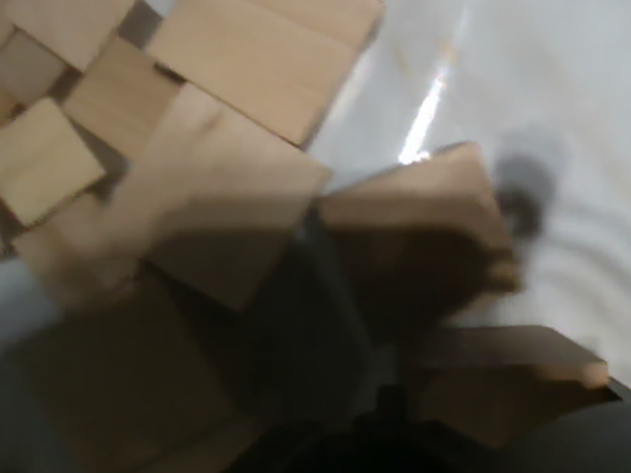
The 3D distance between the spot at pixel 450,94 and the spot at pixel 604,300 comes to 3.8 inches.
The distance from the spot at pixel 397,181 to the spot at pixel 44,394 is 4.7 inches.
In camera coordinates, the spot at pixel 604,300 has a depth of 9.4 inches.
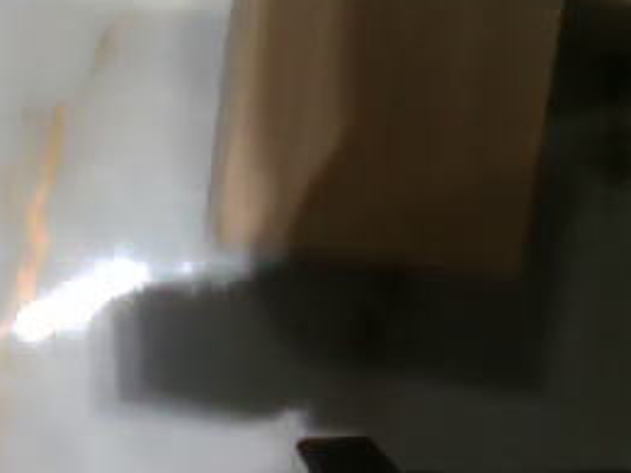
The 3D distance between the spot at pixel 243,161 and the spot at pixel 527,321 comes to 3.9 inches.
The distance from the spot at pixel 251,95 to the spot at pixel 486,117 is 1.7 inches.
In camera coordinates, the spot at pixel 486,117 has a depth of 8.4 inches.
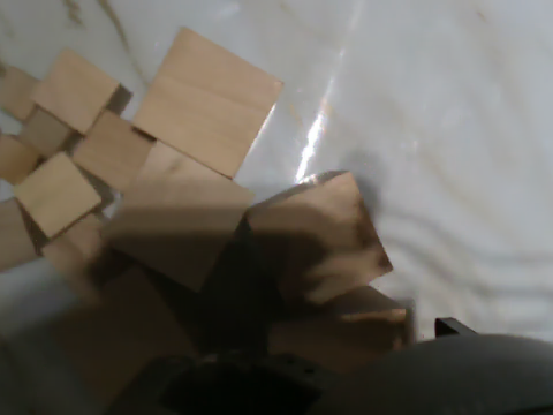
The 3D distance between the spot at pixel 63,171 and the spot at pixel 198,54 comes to 3.2 inches.
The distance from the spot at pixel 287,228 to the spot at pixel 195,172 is 1.8 inches.
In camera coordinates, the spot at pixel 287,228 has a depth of 8.8 inches.
